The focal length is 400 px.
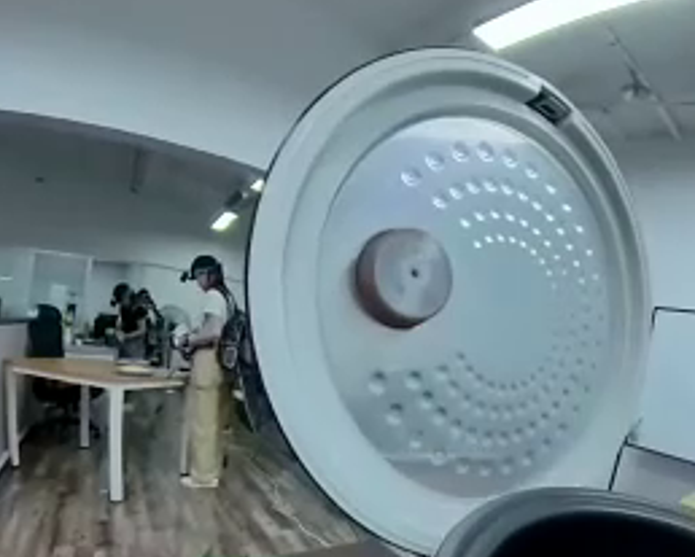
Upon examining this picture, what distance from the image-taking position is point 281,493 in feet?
8.425

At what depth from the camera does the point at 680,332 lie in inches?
72.81

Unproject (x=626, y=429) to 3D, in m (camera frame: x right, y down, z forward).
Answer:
(0.191, 0.092, 0.225)

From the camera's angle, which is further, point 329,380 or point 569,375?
point 569,375

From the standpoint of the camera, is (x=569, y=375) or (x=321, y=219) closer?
(x=321, y=219)

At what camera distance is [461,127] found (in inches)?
8.33

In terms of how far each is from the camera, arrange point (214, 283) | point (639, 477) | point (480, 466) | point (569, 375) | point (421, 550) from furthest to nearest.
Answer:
point (214, 283) → point (639, 477) → point (569, 375) → point (480, 466) → point (421, 550)

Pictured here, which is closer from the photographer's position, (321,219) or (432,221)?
(321,219)

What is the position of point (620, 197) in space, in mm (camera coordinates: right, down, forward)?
(173, -67, 246)

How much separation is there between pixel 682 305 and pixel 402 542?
2703mm

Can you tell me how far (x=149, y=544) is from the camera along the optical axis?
5.541 feet

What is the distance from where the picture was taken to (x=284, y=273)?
156 millimetres

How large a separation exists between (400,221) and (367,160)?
0.030 m

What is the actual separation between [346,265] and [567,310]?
0.145 meters

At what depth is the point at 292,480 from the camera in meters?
2.889

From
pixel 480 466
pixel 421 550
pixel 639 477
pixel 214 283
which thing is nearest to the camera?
pixel 421 550

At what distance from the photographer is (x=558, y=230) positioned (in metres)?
0.236

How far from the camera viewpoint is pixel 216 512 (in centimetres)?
215.8

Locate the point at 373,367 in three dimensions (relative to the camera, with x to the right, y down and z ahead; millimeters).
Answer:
(10, 37, 173)

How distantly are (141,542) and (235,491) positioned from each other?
2.933 ft

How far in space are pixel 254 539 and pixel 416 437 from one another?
2.166 meters

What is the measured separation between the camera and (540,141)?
233mm

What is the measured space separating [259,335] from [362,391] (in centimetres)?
5.1
